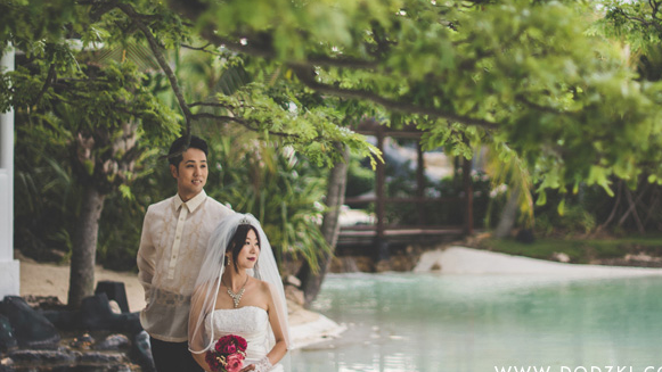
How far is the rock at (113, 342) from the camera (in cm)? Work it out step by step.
Edge pixels: (97, 344), (130, 345)
Physical span: about 34.2 cm
Span in pixels = sqrt((130 - 97)^2 + (345 - 344)^2) = 33 px
Focal length: about 1120 px
Distance = focal length * physical span / span in pixels = 1120 * 34.2 / 33 = 1160.7 cm
